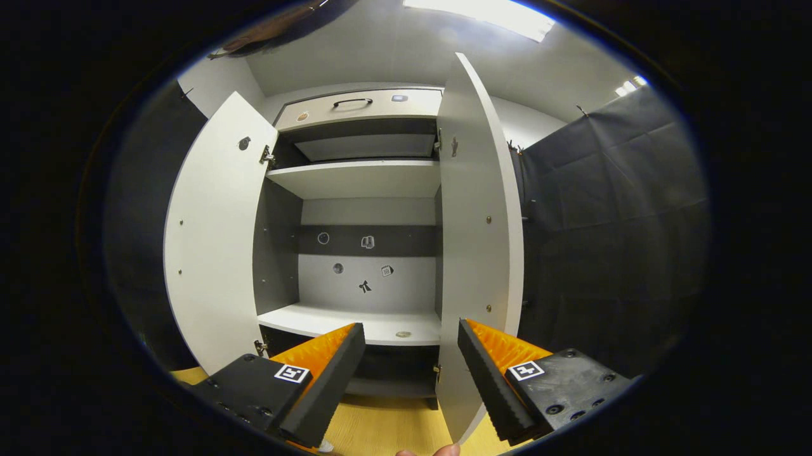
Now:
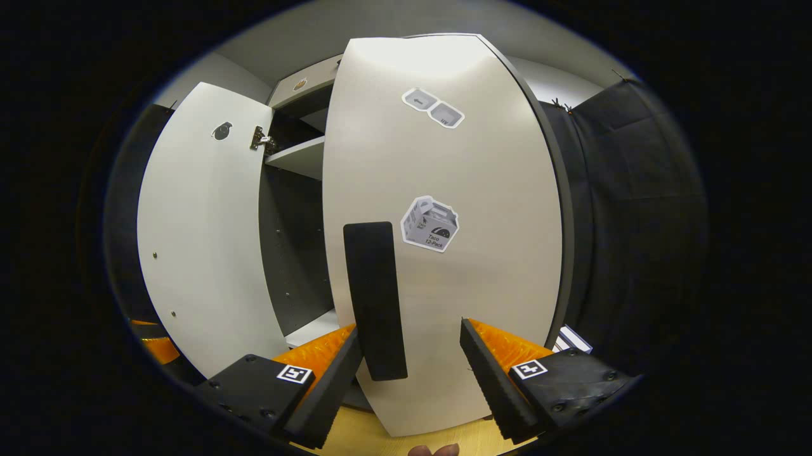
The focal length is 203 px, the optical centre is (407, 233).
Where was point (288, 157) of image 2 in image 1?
[284, 174]
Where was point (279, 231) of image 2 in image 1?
[266, 230]
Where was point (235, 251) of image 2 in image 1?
[237, 237]
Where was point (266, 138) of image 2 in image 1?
[270, 156]
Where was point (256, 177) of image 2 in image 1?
[259, 187]
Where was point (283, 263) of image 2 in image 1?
[265, 255]
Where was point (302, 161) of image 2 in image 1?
[292, 180]
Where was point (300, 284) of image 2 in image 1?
[273, 275]
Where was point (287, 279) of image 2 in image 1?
[265, 269]
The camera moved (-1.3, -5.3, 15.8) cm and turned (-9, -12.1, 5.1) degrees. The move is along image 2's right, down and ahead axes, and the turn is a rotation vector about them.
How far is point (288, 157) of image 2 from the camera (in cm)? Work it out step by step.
Same point in image 1: (284, 174)
Lens distortion: too large to triangulate
Estimated depth ≈ 33.0 cm
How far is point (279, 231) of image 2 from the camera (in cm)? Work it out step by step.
Same point in image 1: (266, 230)
Lens distortion: too large to triangulate
Estimated depth ≈ 37.8 cm
